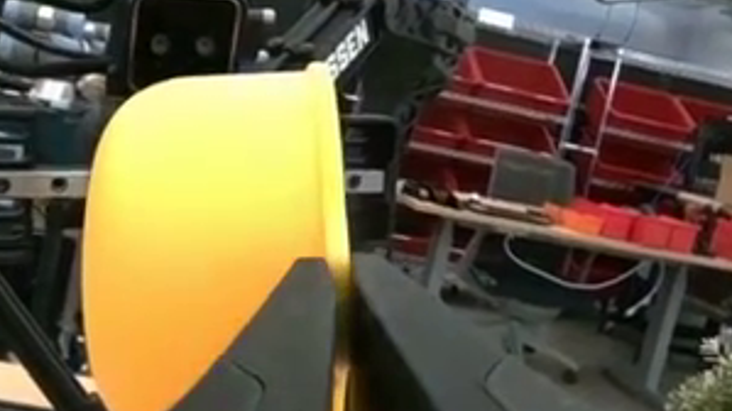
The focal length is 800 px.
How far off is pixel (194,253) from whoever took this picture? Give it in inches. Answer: 4.7 inches.
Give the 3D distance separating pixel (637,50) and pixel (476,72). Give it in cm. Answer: 117.5 centimeters.
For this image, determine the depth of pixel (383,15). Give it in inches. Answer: 21.6 inches.
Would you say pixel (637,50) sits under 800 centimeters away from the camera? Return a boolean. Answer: True
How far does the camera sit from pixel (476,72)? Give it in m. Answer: 4.586 meters.
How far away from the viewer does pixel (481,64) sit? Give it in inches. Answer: 181.5 inches.
